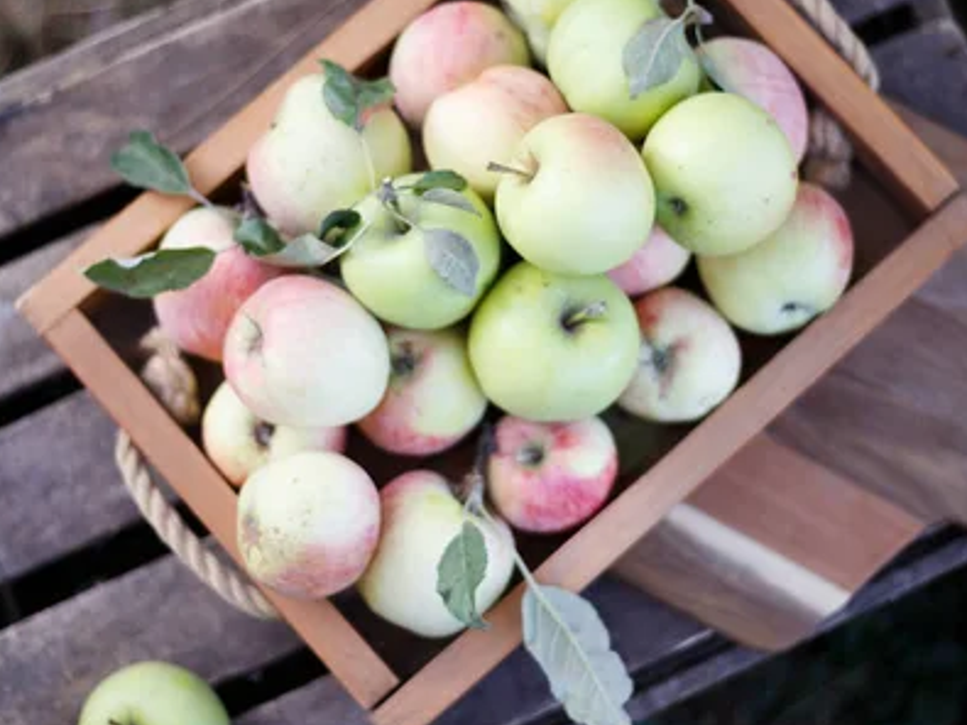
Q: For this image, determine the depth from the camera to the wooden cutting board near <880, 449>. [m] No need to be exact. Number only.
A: 0.87
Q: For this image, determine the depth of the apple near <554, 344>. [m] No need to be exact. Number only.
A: 0.72
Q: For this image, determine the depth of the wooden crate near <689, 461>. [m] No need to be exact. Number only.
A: 0.77
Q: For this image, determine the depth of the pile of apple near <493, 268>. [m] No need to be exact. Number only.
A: 0.74
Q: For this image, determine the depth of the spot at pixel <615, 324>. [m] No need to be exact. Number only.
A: 0.73
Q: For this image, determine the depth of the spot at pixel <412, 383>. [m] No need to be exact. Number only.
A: 0.76
